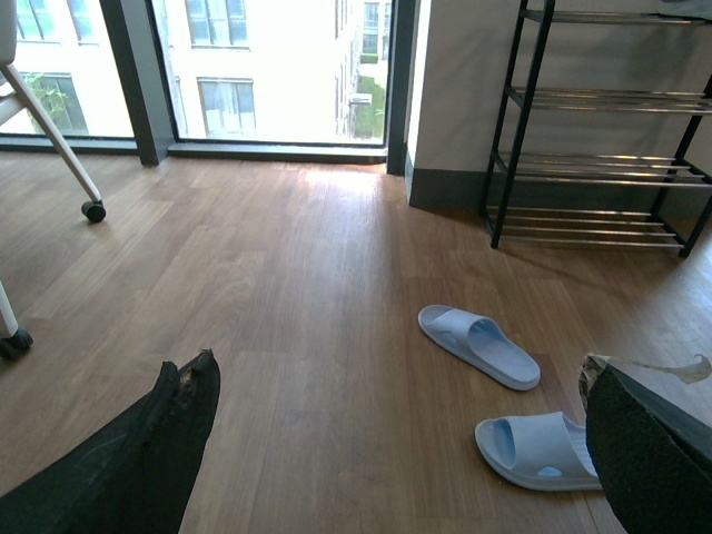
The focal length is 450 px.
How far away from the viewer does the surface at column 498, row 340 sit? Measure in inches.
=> About 32.1 in
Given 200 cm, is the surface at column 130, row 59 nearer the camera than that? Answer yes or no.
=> Yes
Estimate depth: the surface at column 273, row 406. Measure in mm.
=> About 710 mm
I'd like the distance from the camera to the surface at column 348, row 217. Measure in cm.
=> About 125.5 cm
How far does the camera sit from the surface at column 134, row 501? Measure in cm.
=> About 6.8 cm
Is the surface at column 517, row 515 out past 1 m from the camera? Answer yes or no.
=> No
